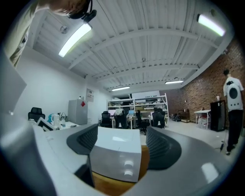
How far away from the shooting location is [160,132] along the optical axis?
0.057 m

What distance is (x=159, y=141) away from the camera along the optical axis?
54 millimetres

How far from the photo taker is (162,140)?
0.050 meters

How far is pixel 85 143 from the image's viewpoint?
0.182 ft
